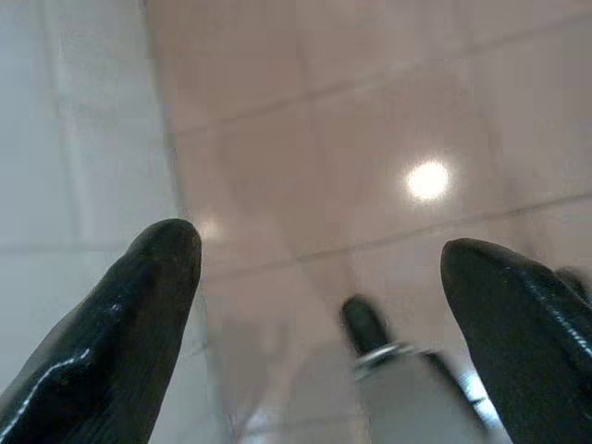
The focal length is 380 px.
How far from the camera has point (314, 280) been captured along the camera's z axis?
0.671 meters

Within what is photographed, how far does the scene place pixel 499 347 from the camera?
78 mm

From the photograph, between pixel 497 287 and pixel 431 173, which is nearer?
pixel 497 287

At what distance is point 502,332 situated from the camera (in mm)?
76

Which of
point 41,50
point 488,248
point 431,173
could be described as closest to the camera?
point 488,248

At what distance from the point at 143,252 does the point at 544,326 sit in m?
0.075

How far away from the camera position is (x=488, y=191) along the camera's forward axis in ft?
2.069

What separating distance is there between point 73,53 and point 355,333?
54.2 centimetres

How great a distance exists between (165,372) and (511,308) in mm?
71

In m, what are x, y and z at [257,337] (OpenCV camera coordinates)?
(-0.073, 0.207, 0.681)

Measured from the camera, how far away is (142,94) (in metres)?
0.679

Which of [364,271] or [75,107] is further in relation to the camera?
[364,271]

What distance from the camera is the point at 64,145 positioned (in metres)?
0.430

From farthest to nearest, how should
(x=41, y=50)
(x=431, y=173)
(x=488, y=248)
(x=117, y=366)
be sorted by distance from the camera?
(x=431, y=173), (x=41, y=50), (x=488, y=248), (x=117, y=366)

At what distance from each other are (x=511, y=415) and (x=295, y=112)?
67.4 centimetres

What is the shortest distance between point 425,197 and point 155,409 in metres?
0.626

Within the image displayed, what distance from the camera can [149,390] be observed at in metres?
0.073

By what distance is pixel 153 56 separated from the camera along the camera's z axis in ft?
2.533

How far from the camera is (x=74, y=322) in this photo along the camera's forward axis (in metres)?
0.061

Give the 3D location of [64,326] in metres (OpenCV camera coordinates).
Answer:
(-0.037, 0.017, 0.061)

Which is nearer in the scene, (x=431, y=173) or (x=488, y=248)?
(x=488, y=248)

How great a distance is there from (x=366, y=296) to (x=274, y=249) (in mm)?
182

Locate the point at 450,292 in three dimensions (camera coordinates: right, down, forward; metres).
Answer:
(0.041, 0.019, 0.101)
